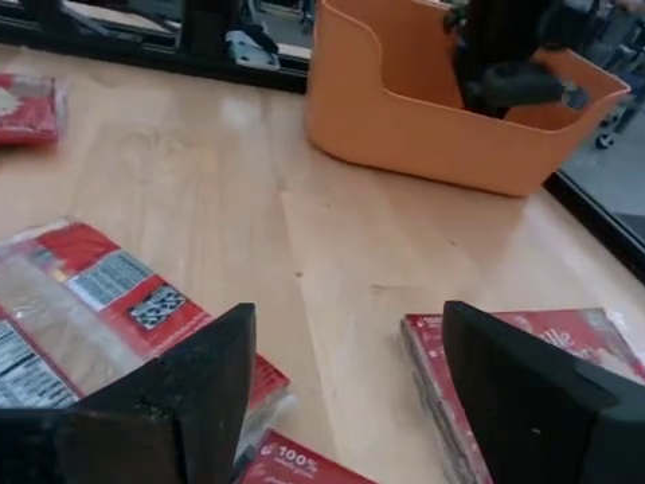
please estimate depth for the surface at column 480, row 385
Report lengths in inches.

Roughly 3.4 inches from the viewpoint.

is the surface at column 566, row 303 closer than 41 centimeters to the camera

Yes

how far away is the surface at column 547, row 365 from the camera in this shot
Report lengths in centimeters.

It's roughly 7.2 centimeters from the lens.

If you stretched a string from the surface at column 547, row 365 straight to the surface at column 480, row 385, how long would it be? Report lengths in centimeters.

That's roughly 1.8 centimeters.

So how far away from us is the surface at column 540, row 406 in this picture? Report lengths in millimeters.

That's 70 millimeters.

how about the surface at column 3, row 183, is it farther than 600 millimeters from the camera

No

